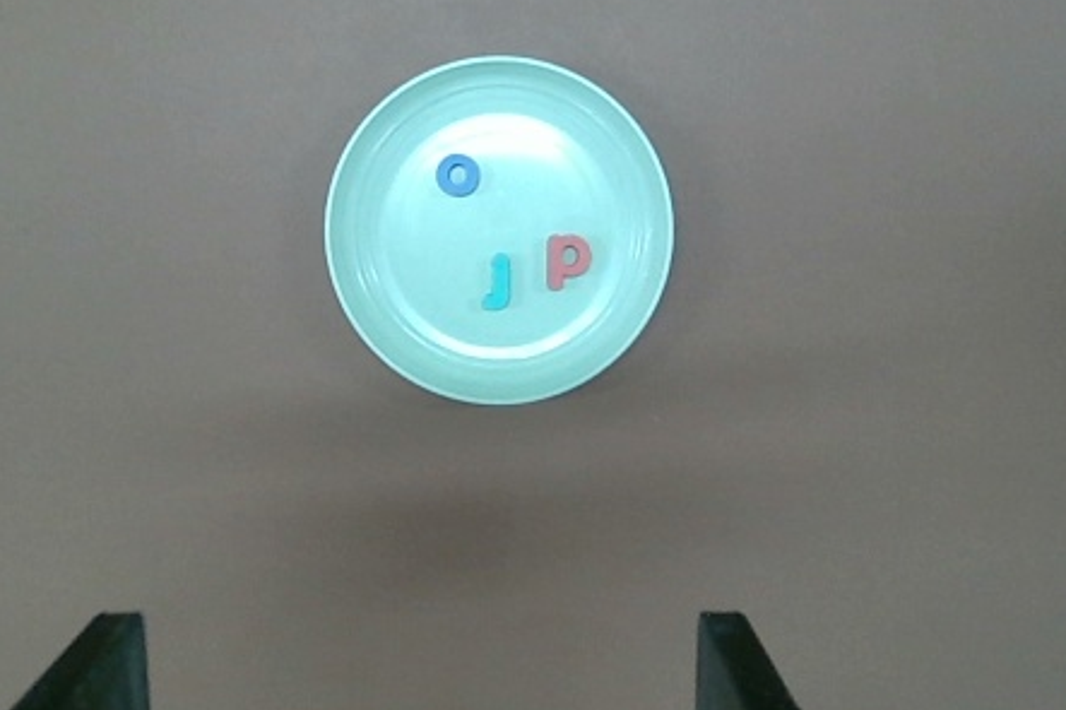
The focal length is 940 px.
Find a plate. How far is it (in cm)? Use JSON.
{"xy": [501, 210], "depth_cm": 54.8}
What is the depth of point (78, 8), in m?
0.545
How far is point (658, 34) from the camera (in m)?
0.542
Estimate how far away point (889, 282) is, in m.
0.554
